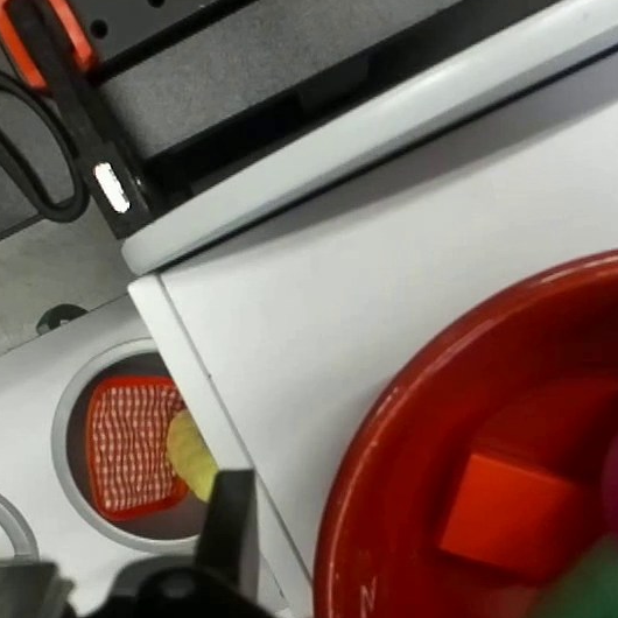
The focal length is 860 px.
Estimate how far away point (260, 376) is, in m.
0.242
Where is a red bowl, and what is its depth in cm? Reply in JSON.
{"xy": [602, 322], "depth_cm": 21.2}
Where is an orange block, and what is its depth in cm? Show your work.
Pixel: (519, 528)
Edges: (507, 571), (542, 470)
Span in pixels = sqrt((542 - 507)^2 + (571 - 470)^2) = 107 px
Actual span: about 2.9 cm
Distance = focal length * actual span / span in pixels = 860 * 2.9 / 107 = 23.3 cm
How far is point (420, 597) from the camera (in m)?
0.232
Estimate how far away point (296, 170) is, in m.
0.195
